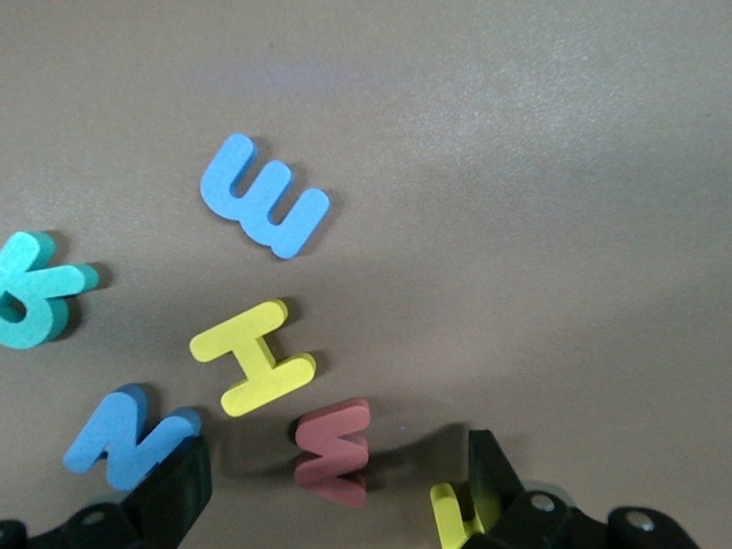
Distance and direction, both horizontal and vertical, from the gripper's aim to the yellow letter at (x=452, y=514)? right: 39 mm, down: 19 mm
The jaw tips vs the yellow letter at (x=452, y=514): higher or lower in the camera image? higher
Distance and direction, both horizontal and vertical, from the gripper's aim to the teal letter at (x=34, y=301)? left: 92 mm, up: 55 mm
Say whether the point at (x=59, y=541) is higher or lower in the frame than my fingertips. lower
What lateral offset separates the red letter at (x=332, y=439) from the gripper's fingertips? left: 1 mm
